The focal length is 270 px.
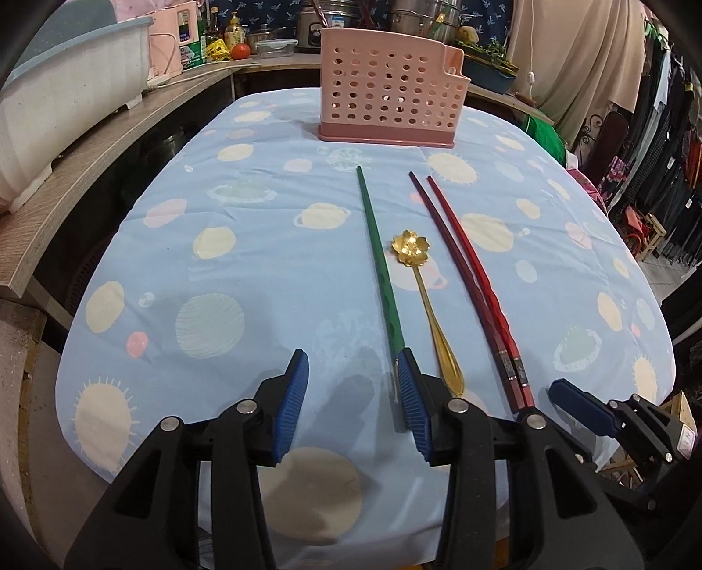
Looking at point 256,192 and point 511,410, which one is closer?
point 511,410

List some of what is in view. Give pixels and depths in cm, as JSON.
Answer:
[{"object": "table", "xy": [272, 262], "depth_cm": 17.9}]

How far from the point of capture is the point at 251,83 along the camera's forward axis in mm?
647

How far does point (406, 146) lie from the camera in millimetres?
305

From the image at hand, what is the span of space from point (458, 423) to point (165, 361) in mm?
157

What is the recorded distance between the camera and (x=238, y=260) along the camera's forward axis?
0.583 ft

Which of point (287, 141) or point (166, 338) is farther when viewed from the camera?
point (287, 141)

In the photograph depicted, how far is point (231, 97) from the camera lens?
0.595 m

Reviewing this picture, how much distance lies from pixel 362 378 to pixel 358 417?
0.071 feet

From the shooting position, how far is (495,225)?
0.225 metres

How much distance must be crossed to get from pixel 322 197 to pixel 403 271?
3.92 inches

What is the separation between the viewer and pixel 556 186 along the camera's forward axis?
0.308 m

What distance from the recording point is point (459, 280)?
0.182 m

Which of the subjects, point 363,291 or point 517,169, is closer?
point 363,291

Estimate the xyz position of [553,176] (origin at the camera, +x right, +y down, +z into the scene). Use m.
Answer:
(0.341, -0.182, 0.333)

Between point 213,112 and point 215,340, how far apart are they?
73.8cm

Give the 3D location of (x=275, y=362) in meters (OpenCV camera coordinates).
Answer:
(-0.041, 0.043, 0.139)

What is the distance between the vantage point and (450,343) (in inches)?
6.02
